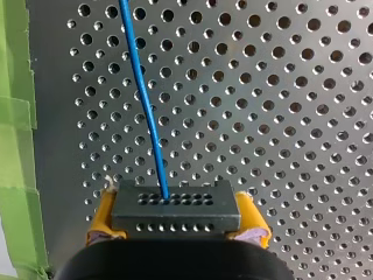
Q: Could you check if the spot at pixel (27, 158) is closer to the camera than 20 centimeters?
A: No
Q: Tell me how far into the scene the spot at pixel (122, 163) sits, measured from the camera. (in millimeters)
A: 306
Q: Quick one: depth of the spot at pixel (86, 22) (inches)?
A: 10.0
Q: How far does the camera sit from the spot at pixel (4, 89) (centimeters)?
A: 28.3
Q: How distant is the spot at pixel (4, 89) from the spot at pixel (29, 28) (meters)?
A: 0.057
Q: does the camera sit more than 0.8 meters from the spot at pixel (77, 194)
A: No
